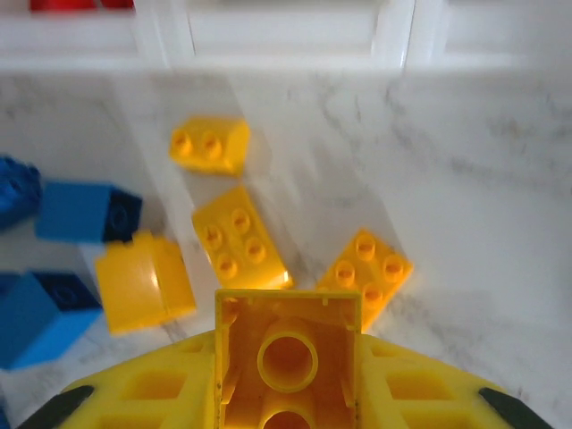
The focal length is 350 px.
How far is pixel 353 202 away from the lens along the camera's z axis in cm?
18.8

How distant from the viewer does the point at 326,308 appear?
84 mm

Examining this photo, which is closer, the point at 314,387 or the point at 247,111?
the point at 314,387

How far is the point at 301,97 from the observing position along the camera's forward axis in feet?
0.67

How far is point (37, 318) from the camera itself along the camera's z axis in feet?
0.56

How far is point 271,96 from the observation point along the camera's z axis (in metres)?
0.21

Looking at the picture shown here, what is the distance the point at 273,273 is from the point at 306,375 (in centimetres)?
9.1

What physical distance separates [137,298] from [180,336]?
0.04 m

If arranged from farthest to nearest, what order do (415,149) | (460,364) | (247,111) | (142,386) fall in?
(247,111), (415,149), (460,364), (142,386)

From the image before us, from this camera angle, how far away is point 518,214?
17.3 centimetres

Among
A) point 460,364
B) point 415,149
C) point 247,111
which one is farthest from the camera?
point 247,111

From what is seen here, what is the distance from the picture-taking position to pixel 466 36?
0.15 meters

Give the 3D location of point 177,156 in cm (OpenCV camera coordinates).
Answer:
(-5.5, -3.1, 17.8)

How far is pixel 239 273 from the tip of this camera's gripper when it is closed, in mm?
81

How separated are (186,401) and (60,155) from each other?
0.721 ft

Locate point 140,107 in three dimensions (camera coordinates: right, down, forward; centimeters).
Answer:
(-9.1, -6.9, 22.1)

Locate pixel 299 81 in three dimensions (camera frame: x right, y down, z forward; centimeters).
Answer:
(0.8, -8.0, 20.6)

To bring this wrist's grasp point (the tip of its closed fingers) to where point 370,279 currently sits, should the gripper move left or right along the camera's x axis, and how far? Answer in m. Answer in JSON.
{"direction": "right", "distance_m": 0.040}

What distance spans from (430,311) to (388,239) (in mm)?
40

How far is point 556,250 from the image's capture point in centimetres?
16.8

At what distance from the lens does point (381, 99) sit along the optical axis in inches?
7.72

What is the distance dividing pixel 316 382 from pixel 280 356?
0.01m

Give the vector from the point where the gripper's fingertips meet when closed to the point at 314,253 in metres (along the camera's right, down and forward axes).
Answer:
(0.014, -0.017, 0.093)

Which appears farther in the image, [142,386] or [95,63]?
[95,63]

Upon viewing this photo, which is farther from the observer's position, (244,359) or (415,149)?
(415,149)

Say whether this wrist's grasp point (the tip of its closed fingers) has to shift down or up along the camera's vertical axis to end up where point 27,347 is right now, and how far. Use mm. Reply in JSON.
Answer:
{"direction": "down", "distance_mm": 27}

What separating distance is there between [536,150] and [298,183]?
12.3 cm
